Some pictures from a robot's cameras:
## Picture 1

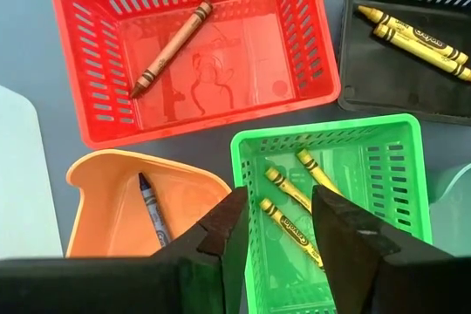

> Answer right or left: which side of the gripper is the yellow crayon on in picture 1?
Right
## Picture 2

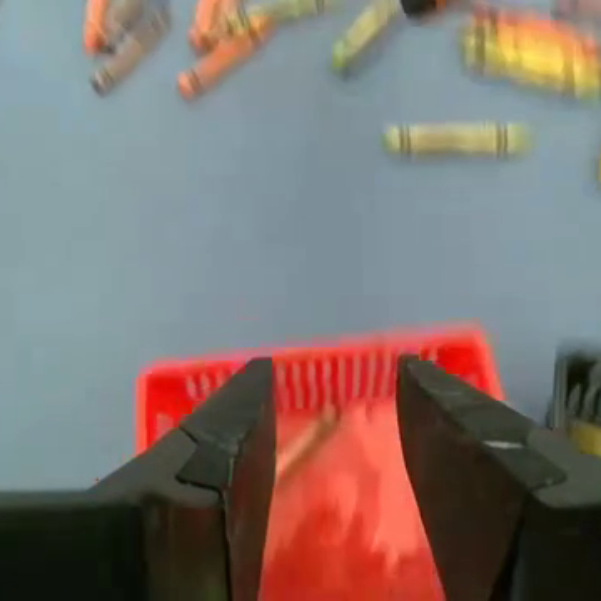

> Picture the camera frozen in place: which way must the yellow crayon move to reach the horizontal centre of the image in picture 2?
Left
